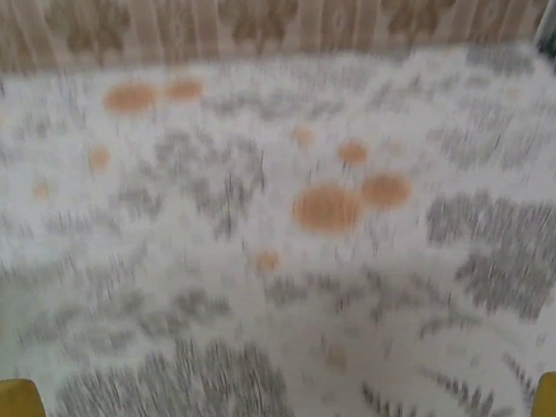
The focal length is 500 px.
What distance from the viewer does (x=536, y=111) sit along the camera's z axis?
1.208 ft

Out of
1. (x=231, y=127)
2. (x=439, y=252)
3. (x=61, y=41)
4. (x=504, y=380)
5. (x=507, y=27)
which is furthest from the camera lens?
(x=507, y=27)

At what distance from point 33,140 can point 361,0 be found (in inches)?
11.34

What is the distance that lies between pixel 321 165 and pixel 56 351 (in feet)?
0.62

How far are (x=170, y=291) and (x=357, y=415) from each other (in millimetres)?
113

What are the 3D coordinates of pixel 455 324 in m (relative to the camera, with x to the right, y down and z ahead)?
(0.090, 0.059, 0.251)

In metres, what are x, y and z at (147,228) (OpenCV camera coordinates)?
(-0.077, 0.012, 0.294)

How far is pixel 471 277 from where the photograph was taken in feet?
0.89

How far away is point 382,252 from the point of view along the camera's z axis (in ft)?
0.92

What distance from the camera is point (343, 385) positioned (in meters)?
0.23

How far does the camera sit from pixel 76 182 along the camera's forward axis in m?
0.32

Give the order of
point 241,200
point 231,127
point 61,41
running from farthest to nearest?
point 61,41, point 231,127, point 241,200

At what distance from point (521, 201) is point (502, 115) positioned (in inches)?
3.45

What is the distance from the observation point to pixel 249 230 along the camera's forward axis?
0.29 meters

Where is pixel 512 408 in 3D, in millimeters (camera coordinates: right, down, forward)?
(107, 91, 223)

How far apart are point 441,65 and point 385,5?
77 mm

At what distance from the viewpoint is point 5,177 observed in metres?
0.32

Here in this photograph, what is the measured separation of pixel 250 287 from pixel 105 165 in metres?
0.14

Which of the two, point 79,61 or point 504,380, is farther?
point 79,61

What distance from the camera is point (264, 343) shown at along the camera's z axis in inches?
9.64

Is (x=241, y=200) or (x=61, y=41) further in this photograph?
(x=61, y=41)

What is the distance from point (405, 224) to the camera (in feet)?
0.97

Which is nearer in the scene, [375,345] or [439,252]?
[375,345]
